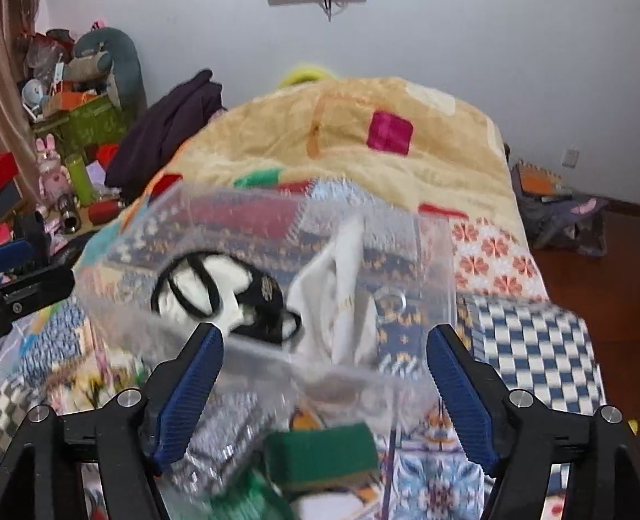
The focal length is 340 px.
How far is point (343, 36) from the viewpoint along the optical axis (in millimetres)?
1194

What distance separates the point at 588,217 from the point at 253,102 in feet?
4.079

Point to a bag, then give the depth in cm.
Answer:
(564, 222), 105.0 cm

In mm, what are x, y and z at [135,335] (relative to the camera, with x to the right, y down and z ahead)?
(-131, 55, 213)

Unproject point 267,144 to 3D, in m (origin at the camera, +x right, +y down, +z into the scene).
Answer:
(-0.108, -0.235, 0.667)

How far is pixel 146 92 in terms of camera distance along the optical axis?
150.4 cm

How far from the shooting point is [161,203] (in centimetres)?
28.4

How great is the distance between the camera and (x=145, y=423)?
2.57 inches

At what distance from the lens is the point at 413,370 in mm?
243

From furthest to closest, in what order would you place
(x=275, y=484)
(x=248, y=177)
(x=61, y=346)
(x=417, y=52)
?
(x=417, y=52), (x=248, y=177), (x=61, y=346), (x=275, y=484)

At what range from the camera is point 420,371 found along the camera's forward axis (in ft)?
0.796

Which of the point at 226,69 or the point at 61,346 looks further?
the point at 226,69

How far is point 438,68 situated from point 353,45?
369 mm

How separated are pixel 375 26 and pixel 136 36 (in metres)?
1.210

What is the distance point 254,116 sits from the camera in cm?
70.1

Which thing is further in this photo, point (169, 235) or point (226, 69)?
point (226, 69)

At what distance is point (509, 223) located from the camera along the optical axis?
50.9 centimetres

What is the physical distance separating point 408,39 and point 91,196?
4.357 ft
